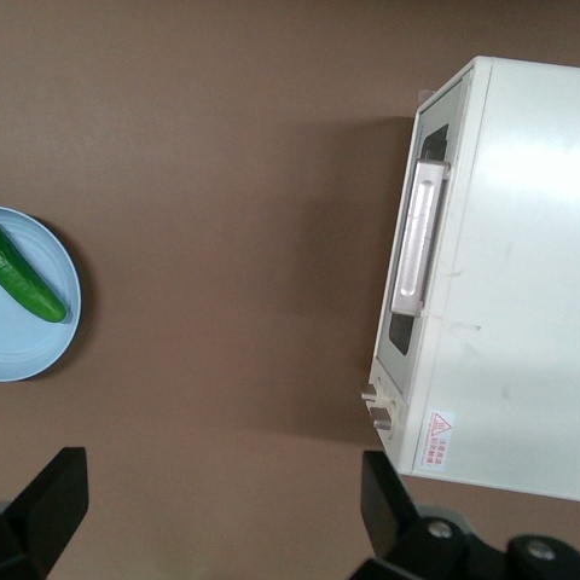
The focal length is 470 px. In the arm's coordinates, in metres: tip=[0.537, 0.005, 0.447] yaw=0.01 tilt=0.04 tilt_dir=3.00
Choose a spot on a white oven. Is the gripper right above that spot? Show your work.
White oven: at (547, 277)
Spot straight below the gripper: (269, 289)
Gap right in the image ~ 0.234 m
Gap up in the image ~ 0.032 m
Image right, in the arm's axes = (cos(yaw), sin(yaw)) = (cos(0.01), sin(0.01)) = (1.000, 0.010)
Image up, in the arm's axes = (-sin(yaw), cos(yaw)) = (-0.010, 1.000)
Move = gap right * image right + gap up * image up = 0.234 * (1.000, 0.010) + 0.032 * (-0.010, 1.000) = (0.234, 0.034) m
Goal = tip + move = (0.537, 0.005) + (0.234, 0.034) = (0.771, 0.039) m
Length of the move = sqrt(0.234**2 + 0.034**2) = 0.236 m
Lined up (within 0.02 m)? 0.236 >= 0.02, so no
